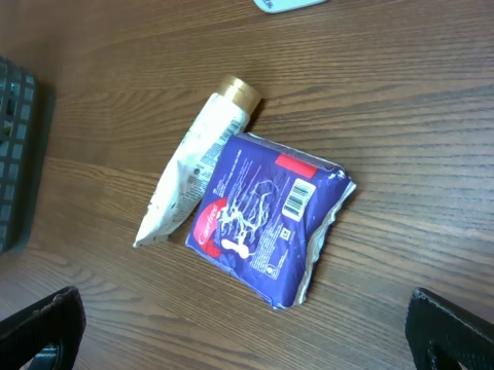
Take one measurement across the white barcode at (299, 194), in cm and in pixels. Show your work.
Real span: about 3.3 cm
Endpoints: (289, 217), (306, 182)
Span in the image = sqrt((306 - 289)^2 + (217 - 182)^2) = 39 px
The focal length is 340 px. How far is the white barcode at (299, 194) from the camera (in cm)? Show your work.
Depth = focal length * real span / span in the image = 340 * 3.3 / 39 = 28.8 cm
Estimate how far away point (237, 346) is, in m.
0.35
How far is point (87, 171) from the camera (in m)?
0.55
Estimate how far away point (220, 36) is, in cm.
43.5
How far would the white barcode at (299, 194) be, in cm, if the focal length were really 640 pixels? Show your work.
Depth = focal length * real span / span in the image = 640 * 3.3 / 39 = 54.2 cm
